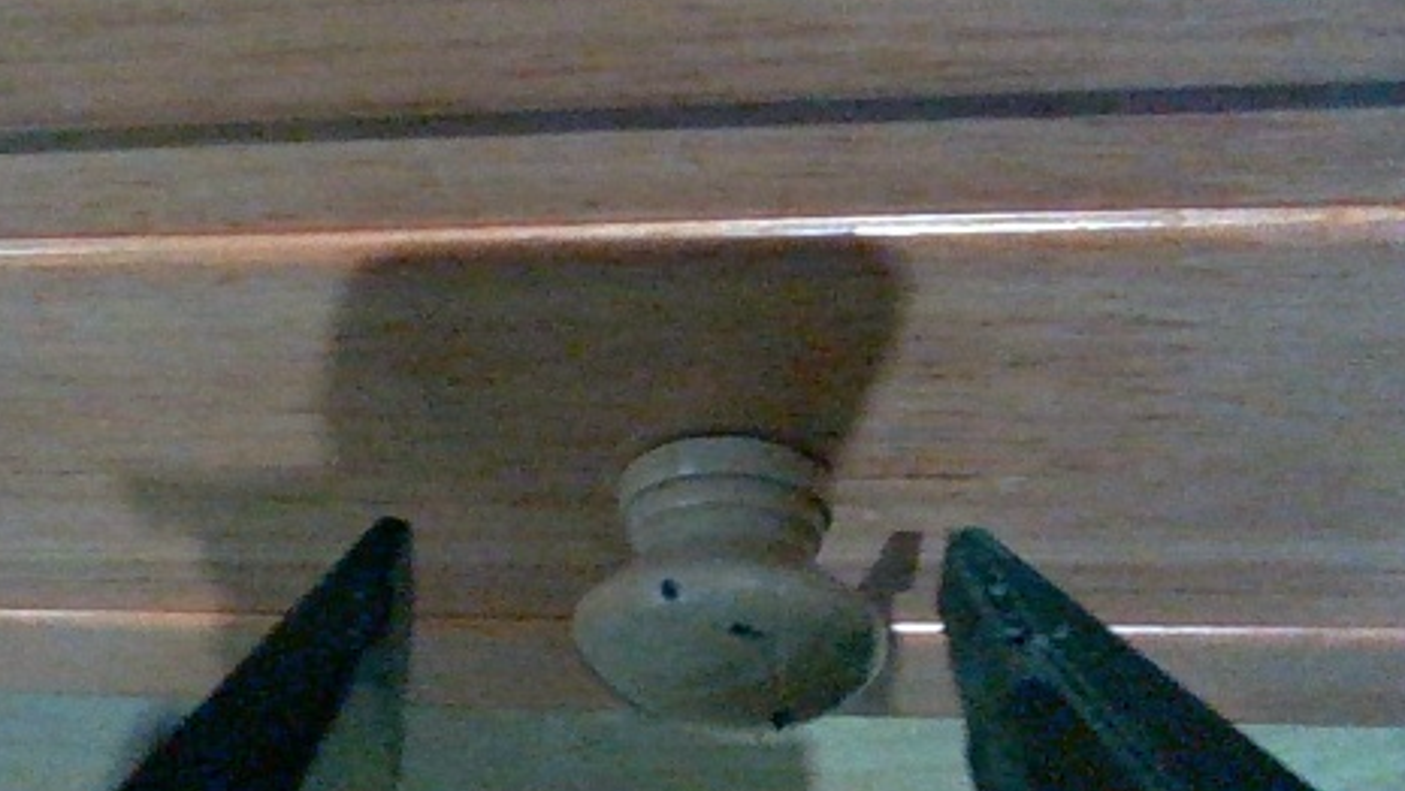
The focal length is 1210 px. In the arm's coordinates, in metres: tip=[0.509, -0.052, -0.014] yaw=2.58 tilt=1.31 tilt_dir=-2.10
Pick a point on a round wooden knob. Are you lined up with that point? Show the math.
Round wooden knob: at (732, 596)
Where the gripper would land, going straight down: (669, 569)
Error right in the picture ≈ 0.005 m
Error up in the picture ≈ -0.008 m
Picture right, in the arm's axes = (cos(yaw), sin(yaw)) = (cos(2.58), sin(2.58)) = (-0.846, 0.533)
Picture up, in the arm's axes = (-sin(yaw), cos(yaw)) = (-0.533, -0.846)
Move = error right · picture right + error up · picture up = 0.005 · (-0.846, 0.533) + (-0.008) · (-0.533, -0.846) = (0.000, 0.009) m
Target = tip + move = (0.509, -0.052) + (0.000, 0.009) = (0.509, -0.043) m
Distance to move = √(0.000² + 0.009²) = 0.009 m
Lined up (within 0.02 m)? 0.009 < 0.02, so yes
